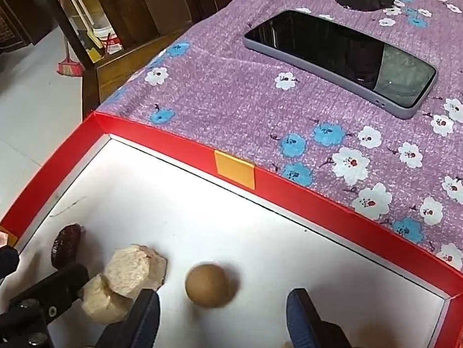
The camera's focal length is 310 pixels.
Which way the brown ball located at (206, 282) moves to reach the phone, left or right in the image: right.
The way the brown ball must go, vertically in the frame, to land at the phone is up.
